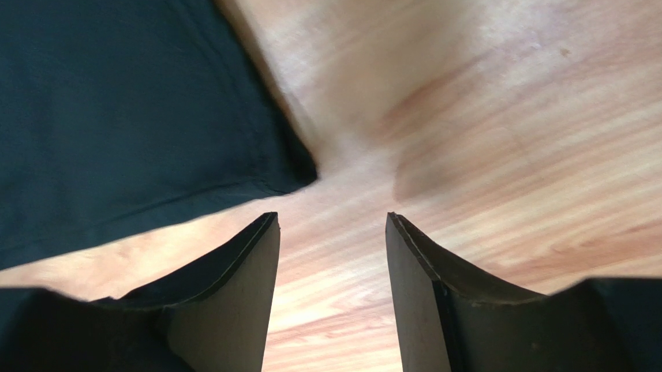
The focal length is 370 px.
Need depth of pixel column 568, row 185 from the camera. 14.1 cm
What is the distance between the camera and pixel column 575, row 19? 11.0 cm
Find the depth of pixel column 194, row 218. 19.2 cm
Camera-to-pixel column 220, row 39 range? 13.4 cm
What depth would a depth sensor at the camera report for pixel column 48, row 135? 17.8 cm
